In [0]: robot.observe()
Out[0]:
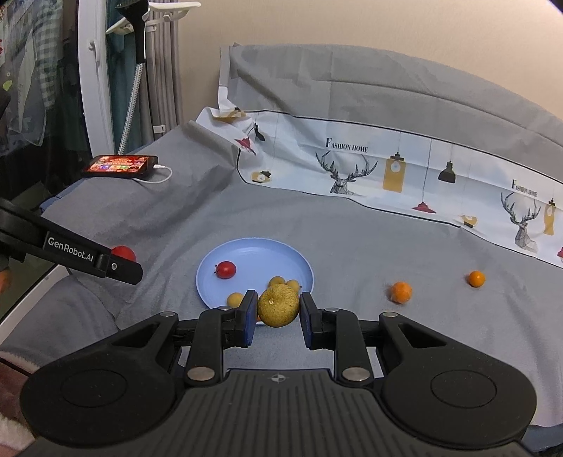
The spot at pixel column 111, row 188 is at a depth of 393 mm.
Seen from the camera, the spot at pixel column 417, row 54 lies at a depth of 612 mm.
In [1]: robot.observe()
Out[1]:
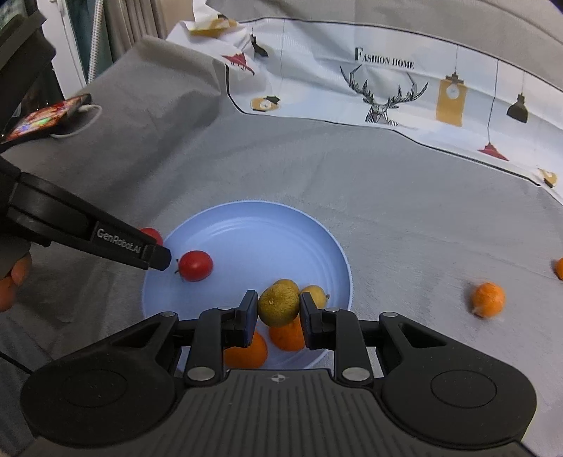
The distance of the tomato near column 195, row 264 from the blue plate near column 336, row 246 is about 138 mm.
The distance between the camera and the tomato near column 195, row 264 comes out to 243 mm.
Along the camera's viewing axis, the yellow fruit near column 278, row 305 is 127 mm out.
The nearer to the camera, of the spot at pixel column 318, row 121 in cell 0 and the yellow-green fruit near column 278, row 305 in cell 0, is the yellow-green fruit near column 278, row 305 in cell 0.
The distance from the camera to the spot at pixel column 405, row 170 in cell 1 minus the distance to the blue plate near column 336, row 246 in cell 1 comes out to 107 mm.
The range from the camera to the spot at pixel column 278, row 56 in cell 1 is 475 mm.
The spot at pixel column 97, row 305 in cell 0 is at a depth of 324 mm.
